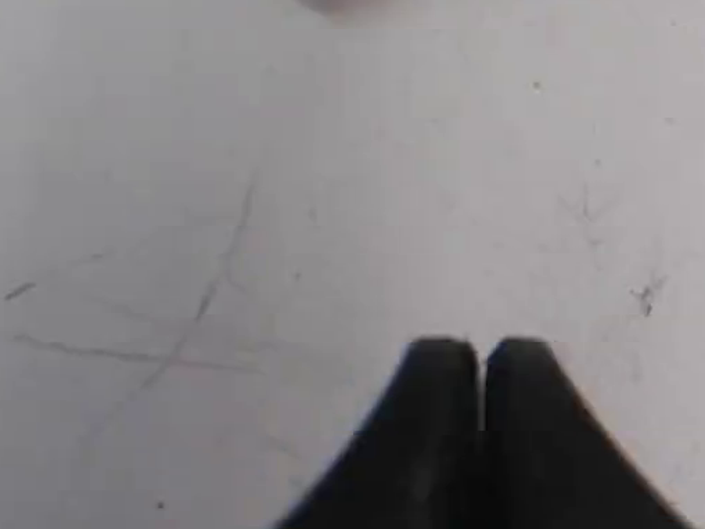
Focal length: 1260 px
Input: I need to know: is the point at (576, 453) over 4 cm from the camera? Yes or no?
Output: Yes
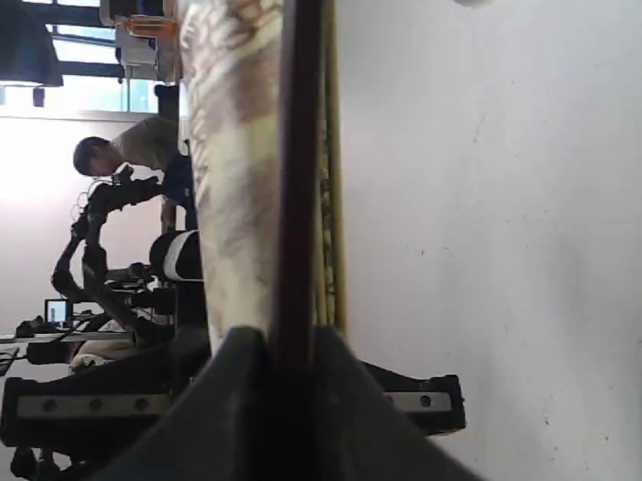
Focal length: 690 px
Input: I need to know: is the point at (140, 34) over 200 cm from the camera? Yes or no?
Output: Yes
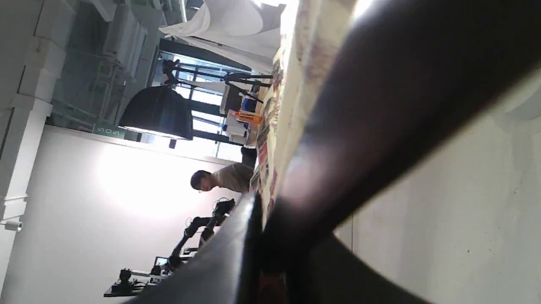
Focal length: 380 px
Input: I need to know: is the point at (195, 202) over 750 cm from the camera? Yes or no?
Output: No
